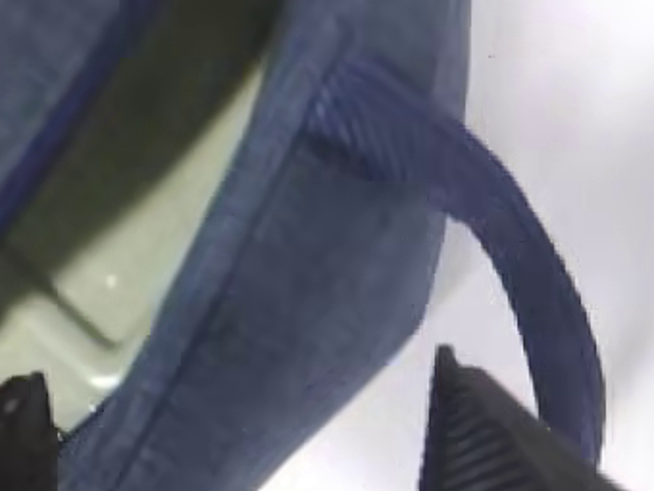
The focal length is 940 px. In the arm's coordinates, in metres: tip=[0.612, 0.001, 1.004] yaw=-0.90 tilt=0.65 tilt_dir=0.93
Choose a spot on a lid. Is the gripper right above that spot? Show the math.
Lid: at (137, 245)
Spot straight below the gripper: (343, 432)
Offset right in the picture ≈ -0.042 m
Offset up in the picture ≈ 0.046 m
Picture right, in the arm's axes = (cos(yaw), sin(yaw)) = (cos(-0.90), sin(-0.90)) = (0.622, -0.783)
Picture up, in the arm's axes = (-sin(yaw), cos(yaw)) = (0.783, 0.622)
Move = offset right * picture right + offset up * picture up = -0.042 * (0.622, -0.783) + 0.046 * (0.783, 0.622) = (0.010, 0.061) m
Goal = tip + move = (0.612, 0.001) + (0.010, 0.061) = (0.622, 0.062) m
Length of the move = sqrt(0.010^2 + 0.061^2) = 0.062 m
Lined up (within 0.02 m)? 0.062 >= 0.02, so no
